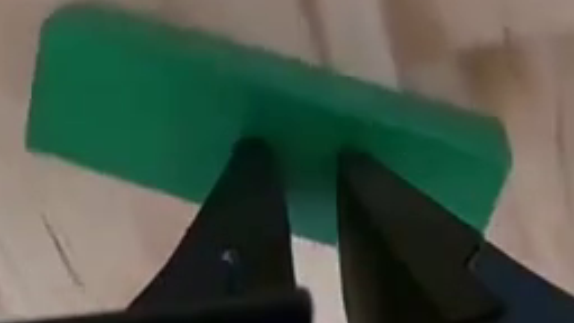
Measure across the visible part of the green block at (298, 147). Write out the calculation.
Physical size ~ 7.7 cm
Edges: (33, 69), (493, 205)
Size in pixels = sqrt((493 - 33)**2 + (205 - 69)**2) = 480 px
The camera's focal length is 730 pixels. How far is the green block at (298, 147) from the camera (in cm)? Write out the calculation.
Distance from the camera = focal length * physical size / size in pixels = 730 * 7.7 / 480 = 11.7 cm
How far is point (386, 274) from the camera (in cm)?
8.0
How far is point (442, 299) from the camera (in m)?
0.065
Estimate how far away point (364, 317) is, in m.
0.093
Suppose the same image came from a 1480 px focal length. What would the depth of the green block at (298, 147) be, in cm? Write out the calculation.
Distance from the camera = focal length * physical size / size in pixels = 1480 * 7.7 / 480 = 23.7 cm
